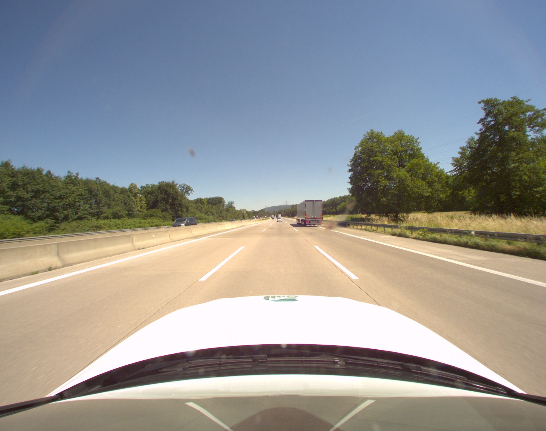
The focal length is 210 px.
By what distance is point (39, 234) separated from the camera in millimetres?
27684

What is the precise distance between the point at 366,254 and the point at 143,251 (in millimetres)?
9927

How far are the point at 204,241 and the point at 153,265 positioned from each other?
700 centimetres

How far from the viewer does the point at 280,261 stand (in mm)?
7325

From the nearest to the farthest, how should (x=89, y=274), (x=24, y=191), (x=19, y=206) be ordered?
1. (x=89, y=274)
2. (x=24, y=191)
3. (x=19, y=206)

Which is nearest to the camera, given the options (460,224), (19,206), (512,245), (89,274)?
(89,274)

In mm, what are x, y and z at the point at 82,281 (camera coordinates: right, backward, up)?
(-4638, -5327, -1595)

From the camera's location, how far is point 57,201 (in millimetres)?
48130

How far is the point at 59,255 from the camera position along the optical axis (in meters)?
7.21

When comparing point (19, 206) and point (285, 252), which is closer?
point (285, 252)

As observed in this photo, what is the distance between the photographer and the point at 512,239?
8.22m

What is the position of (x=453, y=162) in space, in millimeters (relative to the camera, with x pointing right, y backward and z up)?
(22918, -26441, 6647)

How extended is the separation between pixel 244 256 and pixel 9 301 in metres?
5.69

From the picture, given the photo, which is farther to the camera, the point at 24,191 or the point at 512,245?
the point at 24,191

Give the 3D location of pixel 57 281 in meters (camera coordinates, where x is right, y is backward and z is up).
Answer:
(-5.39, -5.48, -1.64)

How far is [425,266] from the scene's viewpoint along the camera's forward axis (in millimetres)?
6132

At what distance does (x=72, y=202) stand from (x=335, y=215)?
212 feet

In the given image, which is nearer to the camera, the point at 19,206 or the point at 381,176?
the point at 381,176

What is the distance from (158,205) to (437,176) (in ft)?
254

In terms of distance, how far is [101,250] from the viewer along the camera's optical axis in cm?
884

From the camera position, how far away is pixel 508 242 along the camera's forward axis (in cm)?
842

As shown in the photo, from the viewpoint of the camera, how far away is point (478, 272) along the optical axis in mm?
5392

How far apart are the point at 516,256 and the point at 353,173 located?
25.1 meters
